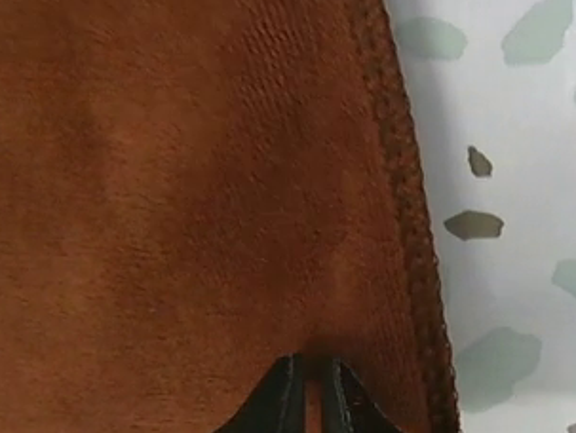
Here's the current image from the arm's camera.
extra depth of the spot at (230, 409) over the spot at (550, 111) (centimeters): 3.8
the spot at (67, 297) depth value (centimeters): 16.1
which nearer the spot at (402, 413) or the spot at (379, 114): spot at (379, 114)
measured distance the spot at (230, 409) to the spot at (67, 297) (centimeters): 4.3
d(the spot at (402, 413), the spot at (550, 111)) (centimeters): 6.6
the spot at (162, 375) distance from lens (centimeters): 16.3
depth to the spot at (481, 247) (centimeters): 13.9
